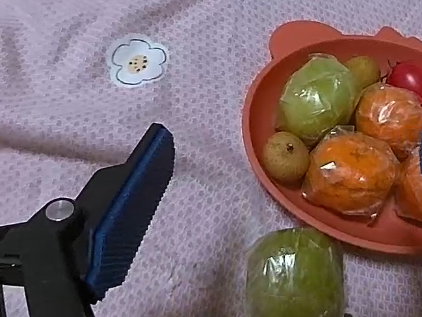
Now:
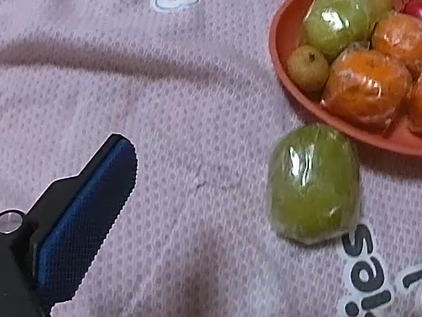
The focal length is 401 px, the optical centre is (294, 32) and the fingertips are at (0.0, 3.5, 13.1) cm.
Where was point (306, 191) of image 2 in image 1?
[288, 302]
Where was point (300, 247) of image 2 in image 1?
out of view
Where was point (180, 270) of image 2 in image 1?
out of view
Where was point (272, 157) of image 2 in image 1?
[250, 259]
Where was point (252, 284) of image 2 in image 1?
out of view
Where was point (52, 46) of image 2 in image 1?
[7, 133]
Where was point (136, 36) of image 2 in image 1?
[95, 123]
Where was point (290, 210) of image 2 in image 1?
out of view
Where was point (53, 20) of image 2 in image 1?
[6, 103]
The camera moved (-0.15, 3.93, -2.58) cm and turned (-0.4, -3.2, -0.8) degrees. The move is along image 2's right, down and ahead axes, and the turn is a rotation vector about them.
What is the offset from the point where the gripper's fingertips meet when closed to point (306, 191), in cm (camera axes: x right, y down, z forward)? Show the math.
Same point in image 1: (288, 302)
Lens distortion: too large to triangulate
Depth ≈ 15.9 cm
Right of the camera ≈ 0.5 cm
Down from the camera ≈ 6.7 cm
Offset = (right, down, depth) - fingertips = (0.5, 6.7, 15.9) - (0.0, 3.5, 13.1) = (0.5, 3.2, 2.8) cm
Between the fingers? no
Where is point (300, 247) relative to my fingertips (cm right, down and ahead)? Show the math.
Same point in image 1: out of view, so can't triangulate
Depth ≈ 17.0 cm
Right of the camera ≈ 0.3 cm
Down from the camera ≈ 10.2 cm
Offset = (right, down, depth) - fingertips = (0.3, 10.2, 17.0) - (0.0, 3.5, 13.1) = (0.3, 6.7, 3.9) cm
Between the fingers? no
